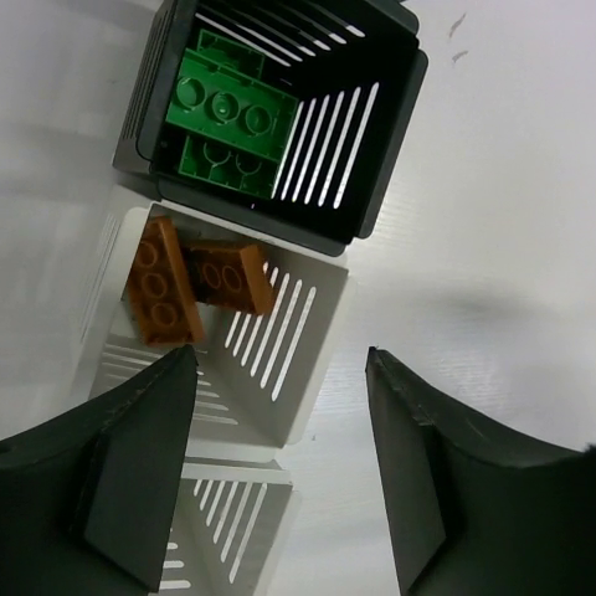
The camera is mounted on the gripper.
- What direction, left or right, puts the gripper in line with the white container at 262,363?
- left
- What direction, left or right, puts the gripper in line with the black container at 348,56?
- right
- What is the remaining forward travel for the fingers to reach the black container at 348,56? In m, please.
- approx. 0.117 meters
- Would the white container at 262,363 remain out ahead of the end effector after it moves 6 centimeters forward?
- no
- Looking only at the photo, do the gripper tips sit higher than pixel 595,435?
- yes
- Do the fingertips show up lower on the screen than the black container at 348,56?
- yes
